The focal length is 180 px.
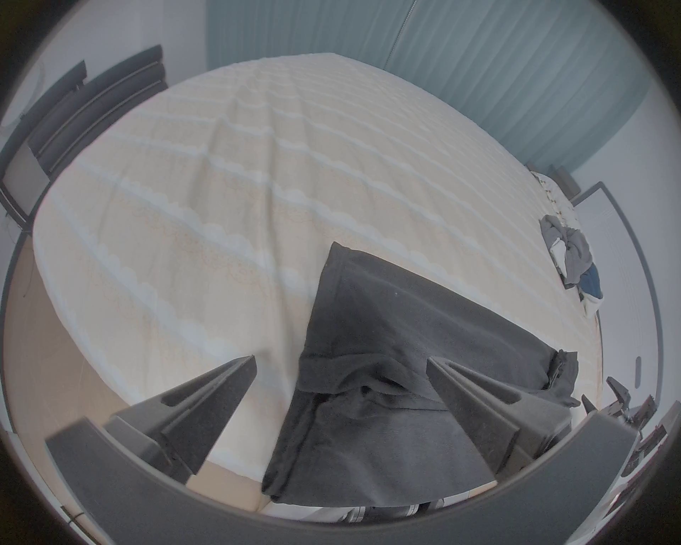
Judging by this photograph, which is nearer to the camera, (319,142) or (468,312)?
(468,312)

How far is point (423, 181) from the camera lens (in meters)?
0.247

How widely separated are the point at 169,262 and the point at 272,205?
0.105 metres

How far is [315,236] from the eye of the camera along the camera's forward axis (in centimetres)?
16.3

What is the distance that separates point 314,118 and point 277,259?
0.258 m

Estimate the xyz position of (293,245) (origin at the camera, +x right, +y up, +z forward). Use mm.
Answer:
(-39, 23, 155)

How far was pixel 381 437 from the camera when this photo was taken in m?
0.105

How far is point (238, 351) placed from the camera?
11.4 centimetres

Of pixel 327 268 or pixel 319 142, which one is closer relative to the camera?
pixel 327 268

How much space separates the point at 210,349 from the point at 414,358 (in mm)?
155

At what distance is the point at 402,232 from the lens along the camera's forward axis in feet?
0.638

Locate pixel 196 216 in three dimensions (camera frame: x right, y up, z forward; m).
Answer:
(-0.131, 0.051, 0.139)

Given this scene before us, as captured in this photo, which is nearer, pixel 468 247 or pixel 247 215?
pixel 247 215

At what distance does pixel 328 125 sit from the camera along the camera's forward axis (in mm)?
243

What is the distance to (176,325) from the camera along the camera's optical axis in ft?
0.348

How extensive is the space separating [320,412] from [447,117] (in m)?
0.894

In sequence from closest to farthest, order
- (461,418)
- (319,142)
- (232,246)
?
(461,418) < (232,246) < (319,142)

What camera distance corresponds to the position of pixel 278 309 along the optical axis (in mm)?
132

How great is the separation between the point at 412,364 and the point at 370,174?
21.8 centimetres

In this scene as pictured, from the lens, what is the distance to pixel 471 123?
64.0cm

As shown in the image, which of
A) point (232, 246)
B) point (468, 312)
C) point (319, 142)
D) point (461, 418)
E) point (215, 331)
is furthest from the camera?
point (319, 142)

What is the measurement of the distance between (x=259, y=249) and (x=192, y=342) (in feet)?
0.292

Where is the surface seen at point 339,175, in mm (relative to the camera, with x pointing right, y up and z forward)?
(1, 115, 202)
